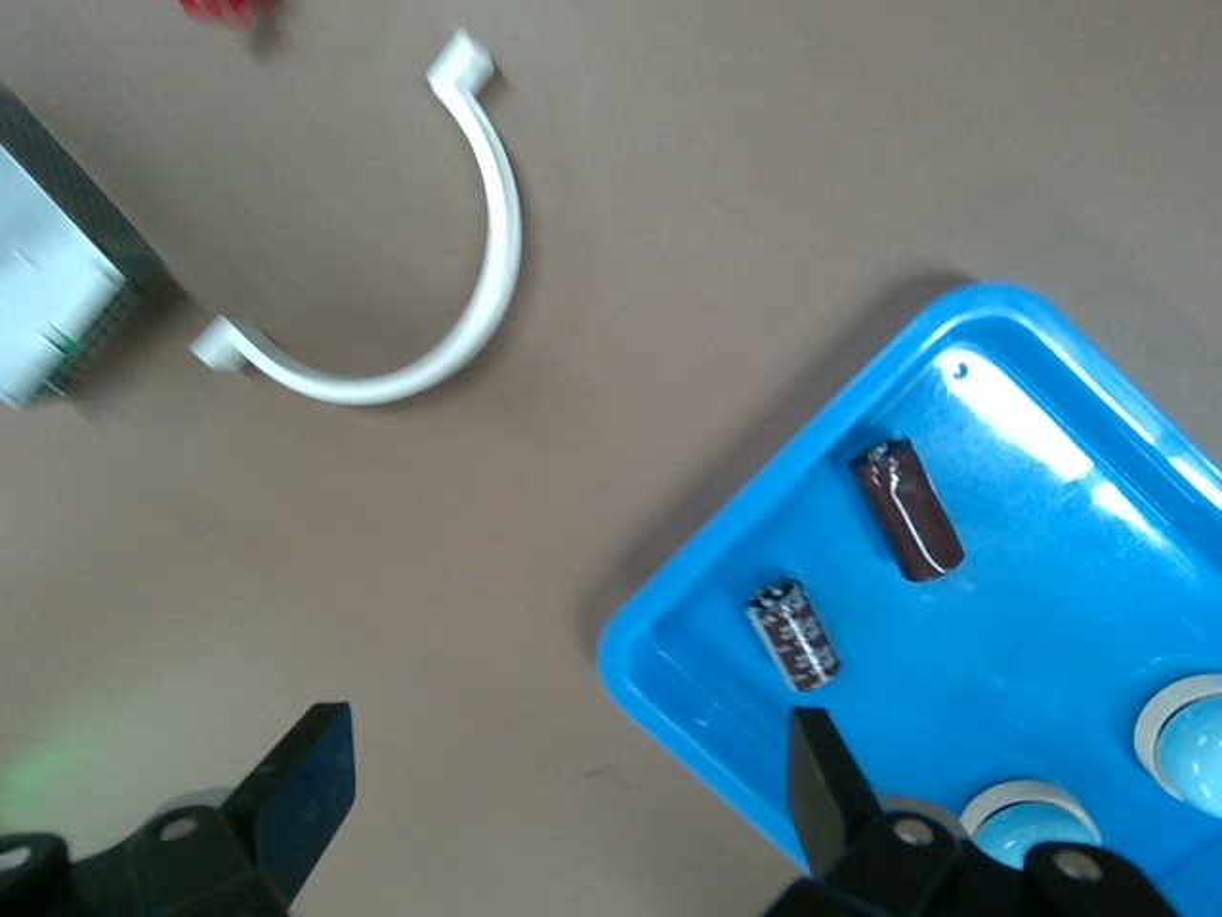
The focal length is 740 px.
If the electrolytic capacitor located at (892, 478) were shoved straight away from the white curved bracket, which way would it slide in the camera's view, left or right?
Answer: Right
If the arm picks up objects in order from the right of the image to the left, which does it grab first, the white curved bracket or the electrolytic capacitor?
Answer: The electrolytic capacitor
